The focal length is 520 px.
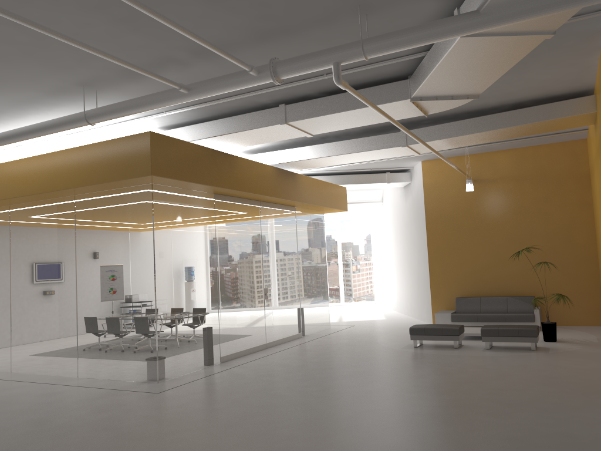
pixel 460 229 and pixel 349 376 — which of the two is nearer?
pixel 349 376

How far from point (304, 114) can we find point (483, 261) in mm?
7561

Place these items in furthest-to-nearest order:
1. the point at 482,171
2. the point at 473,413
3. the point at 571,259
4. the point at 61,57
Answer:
the point at 482,171
the point at 571,259
the point at 61,57
the point at 473,413

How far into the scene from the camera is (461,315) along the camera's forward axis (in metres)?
12.7

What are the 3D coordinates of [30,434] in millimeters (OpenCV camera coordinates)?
(-3129, 2421, 6039)

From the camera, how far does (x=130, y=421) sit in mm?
6362

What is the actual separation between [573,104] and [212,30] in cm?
636

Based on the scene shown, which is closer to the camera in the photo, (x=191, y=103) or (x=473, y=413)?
(x=473, y=413)

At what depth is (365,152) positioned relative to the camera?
10.7 meters

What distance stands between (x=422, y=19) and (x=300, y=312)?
28.2 feet

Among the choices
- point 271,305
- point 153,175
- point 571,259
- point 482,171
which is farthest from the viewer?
point 482,171

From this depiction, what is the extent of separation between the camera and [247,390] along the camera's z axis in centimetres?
763

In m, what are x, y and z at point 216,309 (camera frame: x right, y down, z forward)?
(-1.61, 1.61, 10.01)

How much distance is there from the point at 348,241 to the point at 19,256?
562 inches

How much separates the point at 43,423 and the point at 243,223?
5.60m

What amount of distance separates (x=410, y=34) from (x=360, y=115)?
2994mm

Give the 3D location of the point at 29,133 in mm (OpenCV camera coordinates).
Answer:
(-4158, -1407, 7973)

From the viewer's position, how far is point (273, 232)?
479 inches

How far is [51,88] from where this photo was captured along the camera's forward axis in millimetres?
7470

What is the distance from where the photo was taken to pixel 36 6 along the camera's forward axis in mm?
5207

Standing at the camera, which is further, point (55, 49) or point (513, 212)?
point (513, 212)

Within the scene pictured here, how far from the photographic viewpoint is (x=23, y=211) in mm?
10193

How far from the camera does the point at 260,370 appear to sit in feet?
29.9
